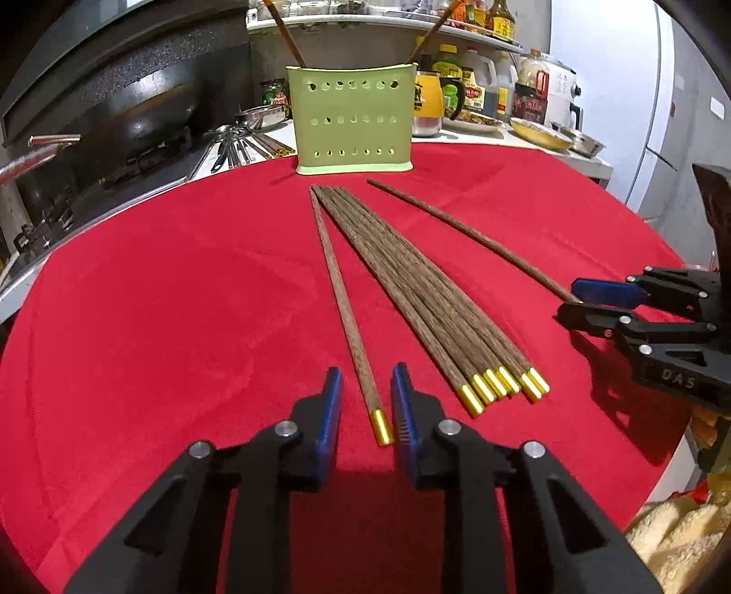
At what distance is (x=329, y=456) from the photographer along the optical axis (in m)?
0.074

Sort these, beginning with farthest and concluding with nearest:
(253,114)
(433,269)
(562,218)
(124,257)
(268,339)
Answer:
(253,114) > (562,218) > (124,257) > (433,269) > (268,339)

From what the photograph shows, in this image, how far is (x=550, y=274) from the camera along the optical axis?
7.32 inches

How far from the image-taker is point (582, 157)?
548 millimetres

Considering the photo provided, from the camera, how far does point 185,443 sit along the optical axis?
4.17 inches

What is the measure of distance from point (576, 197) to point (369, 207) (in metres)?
0.319

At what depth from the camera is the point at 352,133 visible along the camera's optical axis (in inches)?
10.58

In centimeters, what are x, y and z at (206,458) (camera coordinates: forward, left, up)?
(5.9, 4.3, -4.1)

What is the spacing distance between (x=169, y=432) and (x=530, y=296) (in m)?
0.235

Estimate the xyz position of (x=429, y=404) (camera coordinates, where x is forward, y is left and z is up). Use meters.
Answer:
(0.089, -0.022, -0.033)

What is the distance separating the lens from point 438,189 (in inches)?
10.76

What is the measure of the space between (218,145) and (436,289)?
1.957 ft

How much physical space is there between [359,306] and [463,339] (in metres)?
0.063

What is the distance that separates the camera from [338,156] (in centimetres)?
29.0

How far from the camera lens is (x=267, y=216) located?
237 millimetres

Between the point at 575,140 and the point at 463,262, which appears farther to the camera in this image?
the point at 575,140

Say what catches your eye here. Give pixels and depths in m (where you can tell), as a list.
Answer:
- red tablecloth (160,283): 0.181 m
- single chopstick (345,311): 0.158 m
- green perforated holder (354,124): 0.260 m
- black wok (151,114)

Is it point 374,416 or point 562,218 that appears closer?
point 374,416
